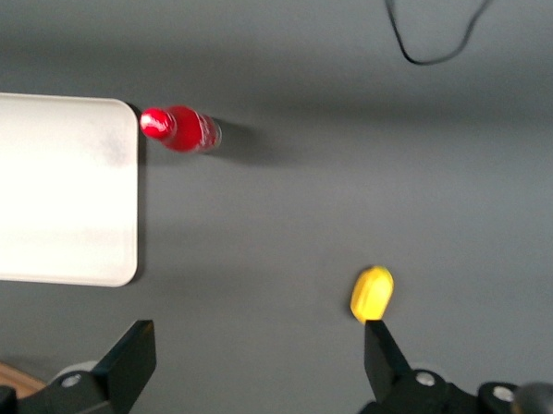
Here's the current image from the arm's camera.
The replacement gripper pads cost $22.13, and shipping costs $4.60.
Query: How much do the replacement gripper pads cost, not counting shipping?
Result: The replacement gripper pads cost $22.13.
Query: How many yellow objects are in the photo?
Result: There is one yellow object.
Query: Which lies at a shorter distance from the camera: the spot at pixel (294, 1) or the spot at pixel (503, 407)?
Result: The spot at pixel (503, 407).
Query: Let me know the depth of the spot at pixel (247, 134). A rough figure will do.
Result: 20 inches.
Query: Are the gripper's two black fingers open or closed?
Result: The gripper is open.
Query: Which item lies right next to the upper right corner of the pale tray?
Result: The red bottle
